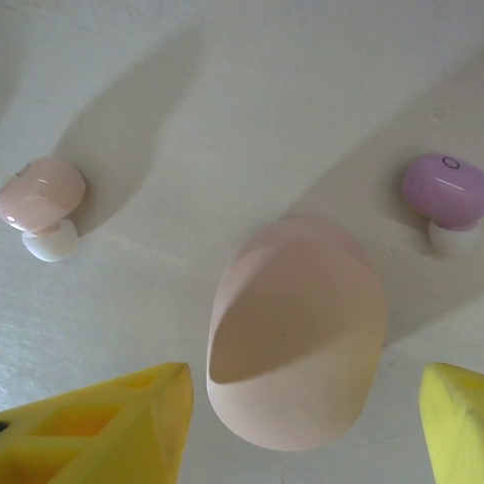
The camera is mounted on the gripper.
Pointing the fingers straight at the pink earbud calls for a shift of 0.064m left and 0.040m up.
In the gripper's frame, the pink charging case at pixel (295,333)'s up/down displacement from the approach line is 0.014m up.
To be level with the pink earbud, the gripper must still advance 0.019m.
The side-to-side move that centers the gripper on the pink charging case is 0.003m left.
